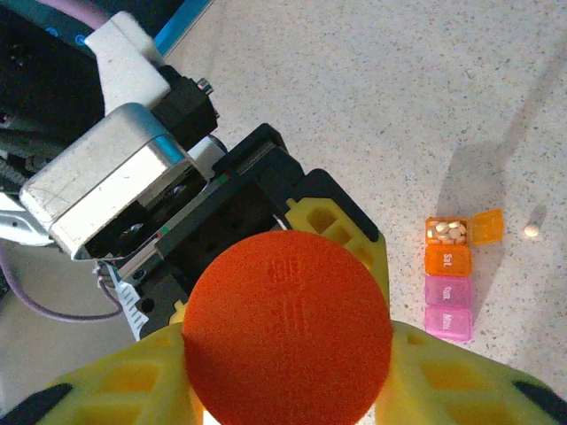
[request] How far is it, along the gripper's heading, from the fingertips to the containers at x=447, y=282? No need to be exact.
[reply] Roughly 8 inches.
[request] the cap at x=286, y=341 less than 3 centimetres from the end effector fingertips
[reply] Yep.
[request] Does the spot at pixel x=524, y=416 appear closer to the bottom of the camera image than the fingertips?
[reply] Yep.
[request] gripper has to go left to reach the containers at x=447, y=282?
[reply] Nope.
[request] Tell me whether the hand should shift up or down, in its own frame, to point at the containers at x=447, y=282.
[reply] Down.
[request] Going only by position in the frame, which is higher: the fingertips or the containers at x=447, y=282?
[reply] The containers at x=447, y=282.
